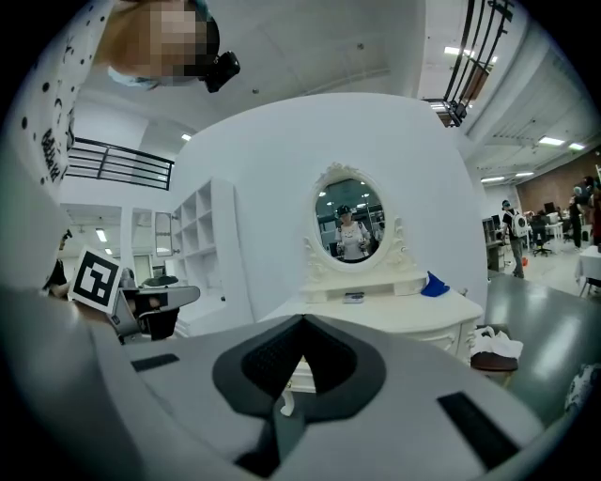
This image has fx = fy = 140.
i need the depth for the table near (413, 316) 42.6 cm
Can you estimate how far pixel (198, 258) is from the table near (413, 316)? 200.4 cm
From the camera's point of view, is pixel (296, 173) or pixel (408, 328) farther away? pixel (296, 173)
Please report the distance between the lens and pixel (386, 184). 76.8 cm
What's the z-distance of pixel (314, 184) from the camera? 92.9 cm
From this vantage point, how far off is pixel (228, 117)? 149.2 cm
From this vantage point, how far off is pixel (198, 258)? 150.3 cm
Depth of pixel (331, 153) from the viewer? 91.4 cm
